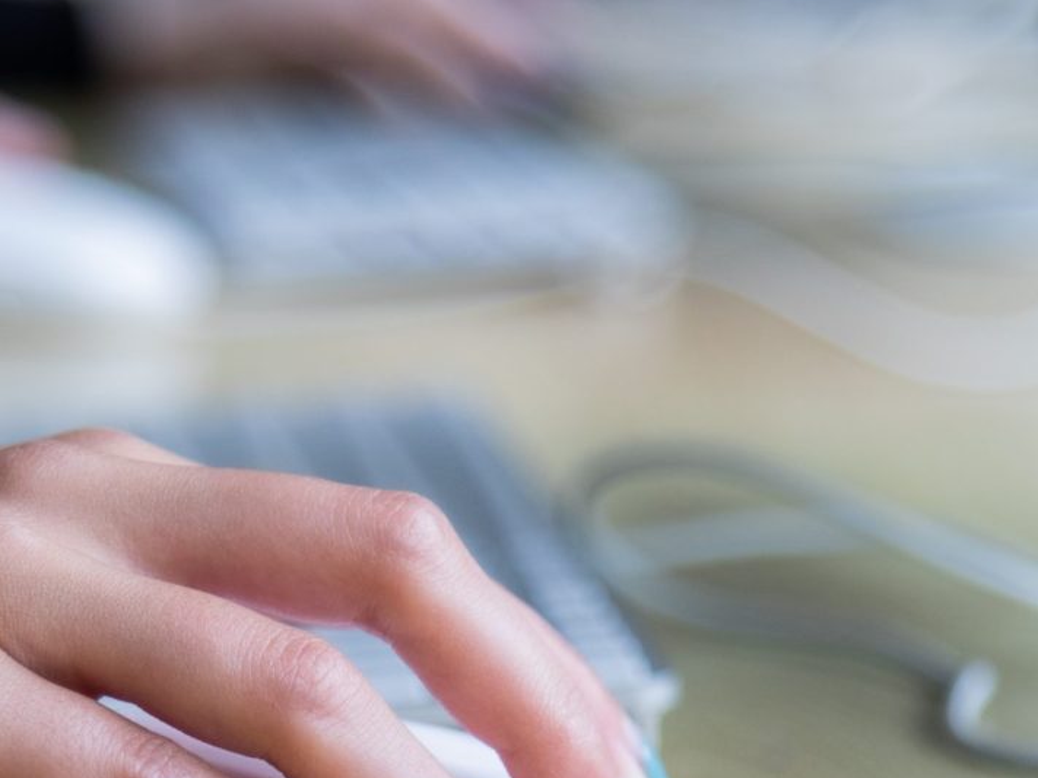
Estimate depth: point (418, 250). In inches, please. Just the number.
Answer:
32.6
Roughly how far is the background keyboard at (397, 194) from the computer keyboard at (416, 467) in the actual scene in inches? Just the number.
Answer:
9.3
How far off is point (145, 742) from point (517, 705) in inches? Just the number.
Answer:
2.0
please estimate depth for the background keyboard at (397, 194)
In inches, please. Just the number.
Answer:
33.9
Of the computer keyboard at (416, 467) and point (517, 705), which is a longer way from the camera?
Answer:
computer keyboard at (416, 467)
